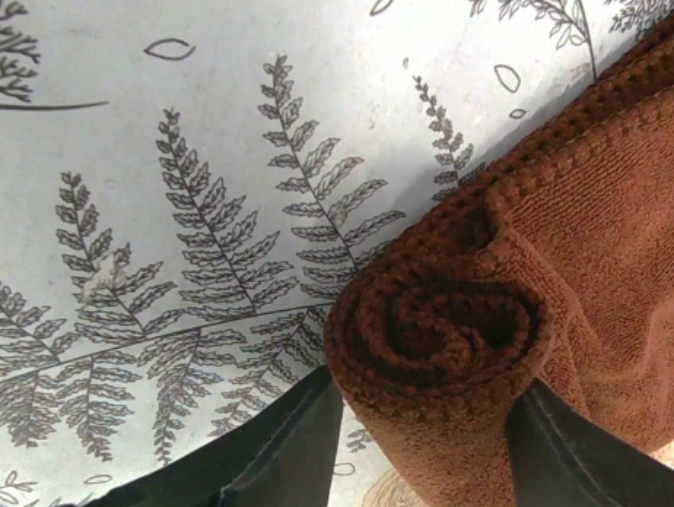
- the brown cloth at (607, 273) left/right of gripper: right
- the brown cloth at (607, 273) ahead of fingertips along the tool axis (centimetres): 3
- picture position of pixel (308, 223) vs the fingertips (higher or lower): higher
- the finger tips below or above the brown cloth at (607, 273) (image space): below
